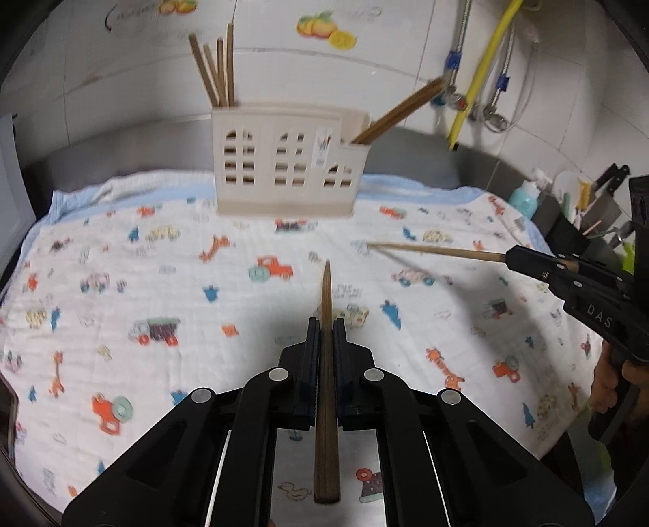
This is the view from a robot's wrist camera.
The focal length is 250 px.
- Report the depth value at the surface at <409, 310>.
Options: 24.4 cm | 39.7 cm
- 24.4 cm
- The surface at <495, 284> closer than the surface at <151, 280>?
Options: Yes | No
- No
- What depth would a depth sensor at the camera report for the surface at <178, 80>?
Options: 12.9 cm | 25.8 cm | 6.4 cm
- 25.8 cm
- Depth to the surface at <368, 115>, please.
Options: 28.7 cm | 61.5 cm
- 28.7 cm
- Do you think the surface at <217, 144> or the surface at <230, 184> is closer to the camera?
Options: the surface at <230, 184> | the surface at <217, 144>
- the surface at <217, 144>
